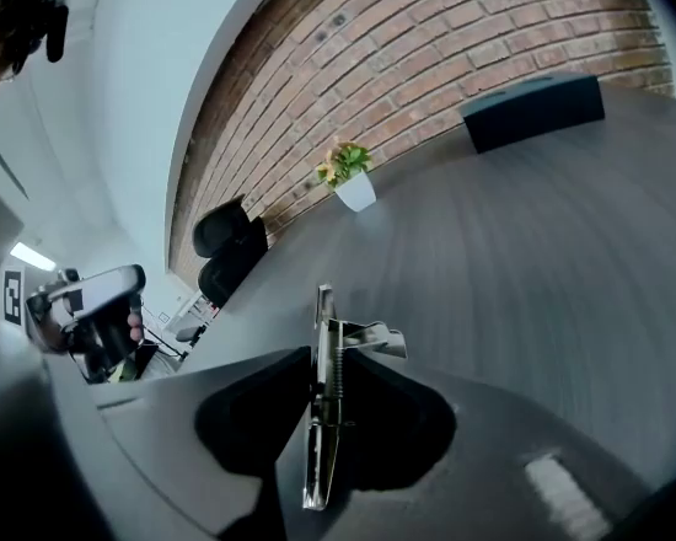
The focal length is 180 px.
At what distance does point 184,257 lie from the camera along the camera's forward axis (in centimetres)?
195.6

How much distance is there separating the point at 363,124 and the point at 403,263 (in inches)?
20.43

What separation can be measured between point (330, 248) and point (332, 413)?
274mm

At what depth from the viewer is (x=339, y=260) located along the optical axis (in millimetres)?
282

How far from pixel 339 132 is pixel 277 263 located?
1.518ft

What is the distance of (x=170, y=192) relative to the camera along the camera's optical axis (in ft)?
2.970

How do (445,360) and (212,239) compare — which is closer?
(445,360)

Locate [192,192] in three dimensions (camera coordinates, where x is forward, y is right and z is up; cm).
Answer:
(98.0, -97.4, 51.4)

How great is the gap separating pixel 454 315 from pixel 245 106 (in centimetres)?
86.9

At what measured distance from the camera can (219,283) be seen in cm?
61.4

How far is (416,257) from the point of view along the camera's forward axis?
183 mm

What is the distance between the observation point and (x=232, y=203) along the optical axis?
627 millimetres

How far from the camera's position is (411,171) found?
0.361 m

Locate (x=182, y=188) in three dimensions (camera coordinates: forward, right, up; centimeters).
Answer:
(98.3, -108.1, 55.8)

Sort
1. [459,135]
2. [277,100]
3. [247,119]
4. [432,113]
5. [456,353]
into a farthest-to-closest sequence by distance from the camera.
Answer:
[247,119], [277,100], [432,113], [459,135], [456,353]

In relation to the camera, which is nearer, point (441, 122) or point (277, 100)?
point (441, 122)

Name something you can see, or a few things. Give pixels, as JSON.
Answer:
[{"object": "clip", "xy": [325, 364]}]

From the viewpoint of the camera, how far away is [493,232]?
5.41 inches
